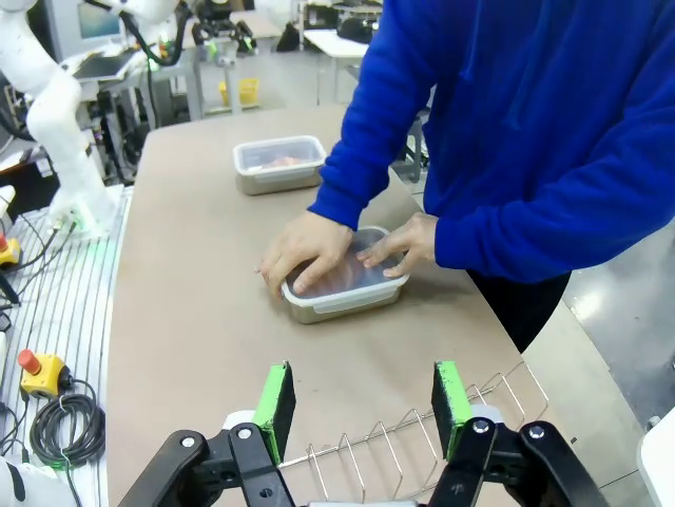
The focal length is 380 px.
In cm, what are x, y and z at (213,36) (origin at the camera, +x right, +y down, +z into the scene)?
(-28.6, -52.2, 74.2)

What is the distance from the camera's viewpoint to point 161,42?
1.99 meters

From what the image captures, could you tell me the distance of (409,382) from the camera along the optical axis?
0.49 metres

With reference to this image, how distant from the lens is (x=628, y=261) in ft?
6.42

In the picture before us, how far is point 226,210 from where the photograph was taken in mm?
735

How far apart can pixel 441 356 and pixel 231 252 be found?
388 millimetres

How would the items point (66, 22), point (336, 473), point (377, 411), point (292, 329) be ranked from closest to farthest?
point (336, 473) → point (377, 411) → point (292, 329) → point (66, 22)

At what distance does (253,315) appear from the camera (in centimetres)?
56.0

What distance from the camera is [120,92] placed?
2130 millimetres

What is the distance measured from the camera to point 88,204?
844 millimetres

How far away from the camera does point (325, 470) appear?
0.40 metres

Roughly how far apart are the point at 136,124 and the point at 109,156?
1.243ft

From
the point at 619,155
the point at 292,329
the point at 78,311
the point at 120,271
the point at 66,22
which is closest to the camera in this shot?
the point at 619,155

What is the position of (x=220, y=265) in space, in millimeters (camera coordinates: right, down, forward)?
(-198, 3, 629)

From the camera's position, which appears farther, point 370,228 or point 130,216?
point 130,216

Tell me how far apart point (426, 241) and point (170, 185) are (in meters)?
0.59

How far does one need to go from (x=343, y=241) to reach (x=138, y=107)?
2.68 meters

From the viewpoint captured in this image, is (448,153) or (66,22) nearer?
(448,153)

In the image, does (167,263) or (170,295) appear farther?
(167,263)

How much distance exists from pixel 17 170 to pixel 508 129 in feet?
7.67

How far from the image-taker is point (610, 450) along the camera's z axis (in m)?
1.16

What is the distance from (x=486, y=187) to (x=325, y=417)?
396 mm

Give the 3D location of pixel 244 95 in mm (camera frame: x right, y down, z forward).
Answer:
(-786, -1407, 2938)
